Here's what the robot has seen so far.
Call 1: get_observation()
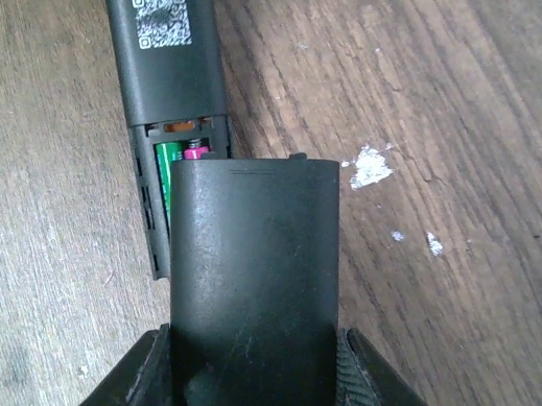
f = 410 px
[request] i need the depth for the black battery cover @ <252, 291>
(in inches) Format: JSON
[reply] {"result_in": 3.4}
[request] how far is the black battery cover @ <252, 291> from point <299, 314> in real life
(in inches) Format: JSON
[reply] {"result_in": 0.4}
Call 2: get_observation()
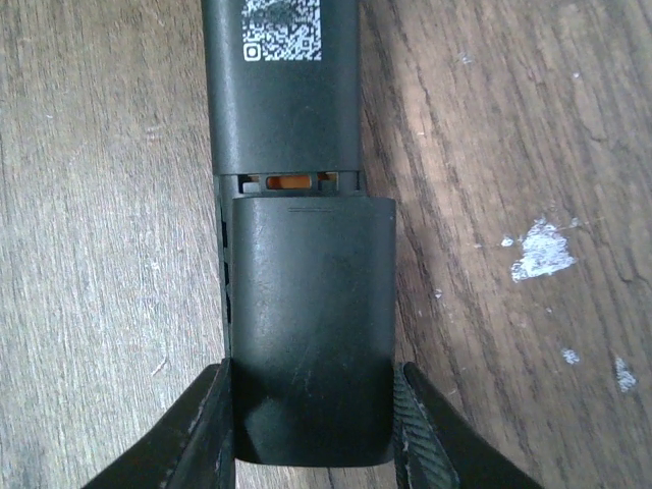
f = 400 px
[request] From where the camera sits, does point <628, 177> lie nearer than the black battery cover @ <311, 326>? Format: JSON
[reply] {"result": false}
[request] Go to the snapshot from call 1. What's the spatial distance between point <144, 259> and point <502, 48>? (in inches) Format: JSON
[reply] {"result_in": 7.7}
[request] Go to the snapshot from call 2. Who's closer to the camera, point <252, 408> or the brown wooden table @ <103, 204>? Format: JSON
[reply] {"result": "point <252, 408>"}
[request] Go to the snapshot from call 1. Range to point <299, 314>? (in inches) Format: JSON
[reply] {"result_in": 3.4}
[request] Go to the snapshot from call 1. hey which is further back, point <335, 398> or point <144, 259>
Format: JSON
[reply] {"result": "point <144, 259>"}
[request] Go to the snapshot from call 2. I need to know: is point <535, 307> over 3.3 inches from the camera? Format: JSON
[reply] {"result": true}
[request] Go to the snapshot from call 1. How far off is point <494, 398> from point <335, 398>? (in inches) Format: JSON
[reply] {"result_in": 5.6}
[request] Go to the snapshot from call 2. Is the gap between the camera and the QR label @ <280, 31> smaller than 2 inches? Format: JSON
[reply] {"result": false}
